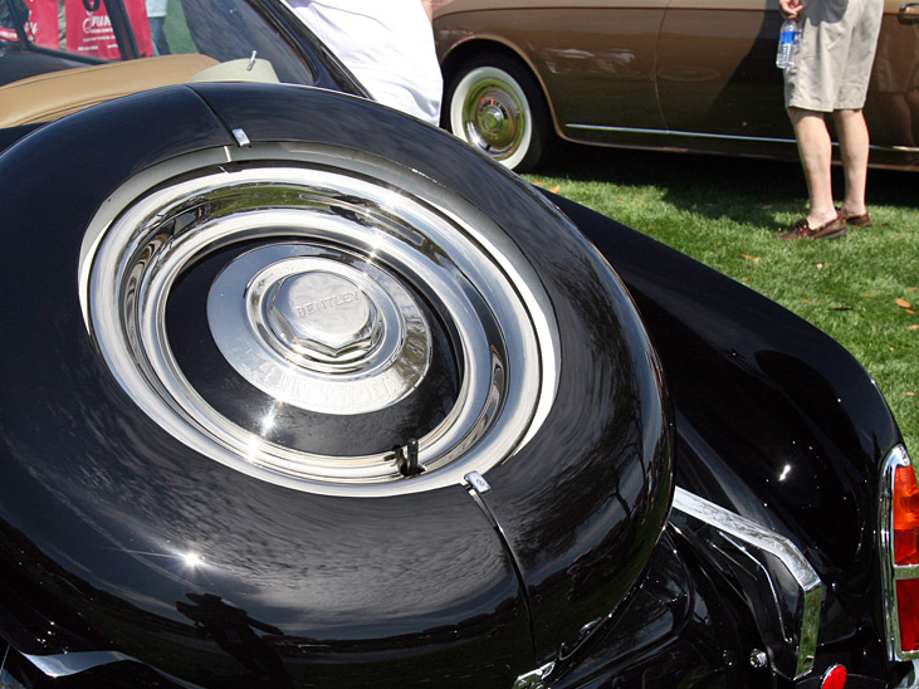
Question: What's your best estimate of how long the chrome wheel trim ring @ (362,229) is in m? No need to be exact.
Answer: 0.5 metres.

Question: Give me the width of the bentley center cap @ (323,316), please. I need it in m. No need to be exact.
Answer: 0.1 metres.

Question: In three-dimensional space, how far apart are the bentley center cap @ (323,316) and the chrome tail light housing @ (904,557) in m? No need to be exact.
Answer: 0.7 metres.

